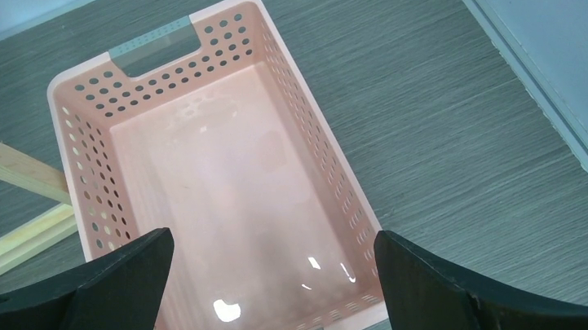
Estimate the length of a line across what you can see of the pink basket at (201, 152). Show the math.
True size ≈ 21.0 cm
Edge pixels: (84, 255), (338, 145)
Apparent size = √((338 - 84)² + (255 - 145)²) = 277 px
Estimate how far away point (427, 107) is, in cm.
35.6
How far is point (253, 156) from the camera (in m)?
0.362
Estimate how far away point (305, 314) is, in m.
0.314
